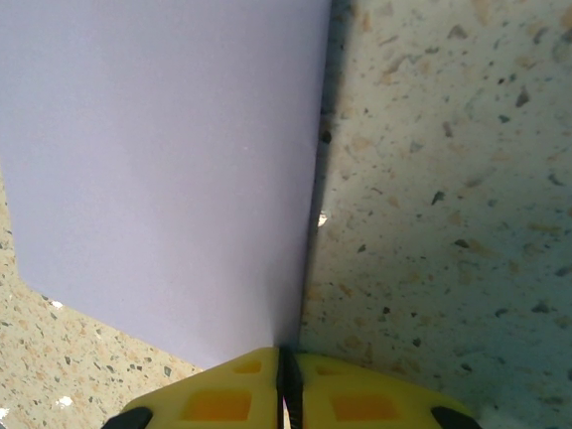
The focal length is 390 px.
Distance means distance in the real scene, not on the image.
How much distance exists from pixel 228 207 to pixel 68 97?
5.0 cm

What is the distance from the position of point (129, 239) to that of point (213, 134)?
40 millimetres

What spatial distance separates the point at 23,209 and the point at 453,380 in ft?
0.41

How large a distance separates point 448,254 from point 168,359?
0.270ft

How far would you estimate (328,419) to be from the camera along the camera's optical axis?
0.193 feet

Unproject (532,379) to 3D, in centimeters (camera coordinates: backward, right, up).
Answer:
(-6.8, 4.4, -3.0)

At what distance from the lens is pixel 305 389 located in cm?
6.8

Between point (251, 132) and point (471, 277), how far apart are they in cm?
4.8

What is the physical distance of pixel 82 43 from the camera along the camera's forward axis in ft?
0.29

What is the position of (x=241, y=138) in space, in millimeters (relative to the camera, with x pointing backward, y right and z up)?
(-78, -9, 15)

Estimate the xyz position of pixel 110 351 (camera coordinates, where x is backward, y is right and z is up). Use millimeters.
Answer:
(-120, -55, -43)

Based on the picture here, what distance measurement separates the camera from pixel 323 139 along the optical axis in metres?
0.07

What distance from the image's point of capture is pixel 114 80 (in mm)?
87

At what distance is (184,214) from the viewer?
0.09 meters

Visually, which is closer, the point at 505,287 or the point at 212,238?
the point at 505,287

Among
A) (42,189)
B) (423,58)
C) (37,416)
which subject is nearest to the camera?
(423,58)

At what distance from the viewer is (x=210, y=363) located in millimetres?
102

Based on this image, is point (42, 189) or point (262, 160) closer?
point (262, 160)

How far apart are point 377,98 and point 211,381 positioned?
2.31 inches

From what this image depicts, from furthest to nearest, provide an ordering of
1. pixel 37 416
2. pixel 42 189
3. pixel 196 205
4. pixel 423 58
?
1. pixel 37 416
2. pixel 42 189
3. pixel 196 205
4. pixel 423 58

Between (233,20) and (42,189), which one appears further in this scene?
(42,189)

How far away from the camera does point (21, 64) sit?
3.86 inches

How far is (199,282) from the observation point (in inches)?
3.71
